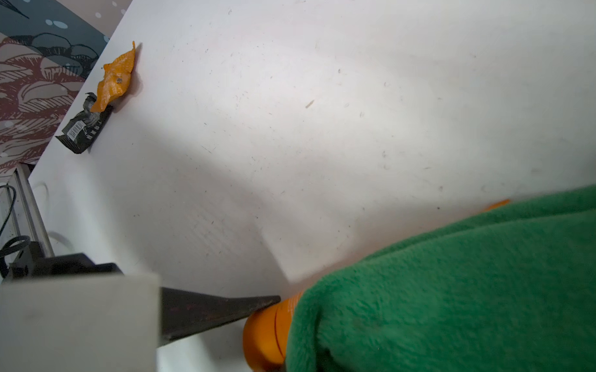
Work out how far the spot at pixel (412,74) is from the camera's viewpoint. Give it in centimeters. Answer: approx. 13.2 centimeters
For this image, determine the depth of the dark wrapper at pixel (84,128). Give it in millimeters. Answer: approx. 299 millimeters
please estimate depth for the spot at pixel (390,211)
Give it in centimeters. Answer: approx. 11.9 centimeters
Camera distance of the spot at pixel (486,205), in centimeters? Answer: approx. 10.2 centimeters
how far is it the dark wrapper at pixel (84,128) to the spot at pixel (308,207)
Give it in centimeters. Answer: approx. 34.3 centimeters
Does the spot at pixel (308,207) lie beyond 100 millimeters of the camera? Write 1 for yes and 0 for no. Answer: 1
